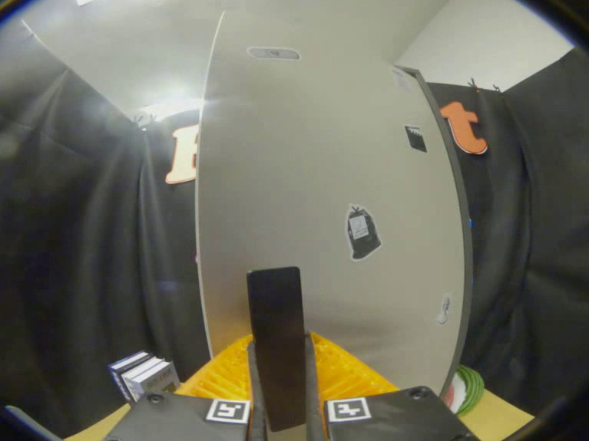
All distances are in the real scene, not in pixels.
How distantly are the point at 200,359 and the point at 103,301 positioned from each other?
1.532ft

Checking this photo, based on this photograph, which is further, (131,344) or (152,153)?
(152,153)

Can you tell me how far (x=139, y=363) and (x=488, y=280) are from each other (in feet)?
3.966

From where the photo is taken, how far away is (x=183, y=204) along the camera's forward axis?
0.948m

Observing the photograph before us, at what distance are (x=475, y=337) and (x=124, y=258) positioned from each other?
57.03 inches

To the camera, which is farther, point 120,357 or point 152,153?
point 152,153

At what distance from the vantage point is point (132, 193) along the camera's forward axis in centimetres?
89.6

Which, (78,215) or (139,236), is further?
(139,236)

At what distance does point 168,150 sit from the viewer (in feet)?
3.319

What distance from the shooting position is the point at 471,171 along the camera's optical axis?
781 mm

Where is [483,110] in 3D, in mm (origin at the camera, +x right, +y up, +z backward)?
(847, 578, -779)

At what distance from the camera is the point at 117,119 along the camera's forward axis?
31.77 inches

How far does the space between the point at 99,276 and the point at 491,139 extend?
5.282 ft

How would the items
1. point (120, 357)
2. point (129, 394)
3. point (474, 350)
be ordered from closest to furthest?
1. point (129, 394)
2. point (120, 357)
3. point (474, 350)

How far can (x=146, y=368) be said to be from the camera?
45.0 centimetres

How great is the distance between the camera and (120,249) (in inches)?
30.71

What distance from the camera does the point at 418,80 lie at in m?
0.367

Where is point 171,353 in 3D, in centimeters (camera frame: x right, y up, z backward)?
(-50.5, -62.1, -80.6)

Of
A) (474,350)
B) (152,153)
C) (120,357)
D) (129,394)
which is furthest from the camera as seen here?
(152,153)

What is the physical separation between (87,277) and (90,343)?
256mm

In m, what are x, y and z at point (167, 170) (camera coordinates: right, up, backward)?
(-0.554, 0.258, -0.989)

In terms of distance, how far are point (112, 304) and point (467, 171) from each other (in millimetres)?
1416

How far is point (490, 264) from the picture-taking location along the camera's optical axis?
0.736 metres
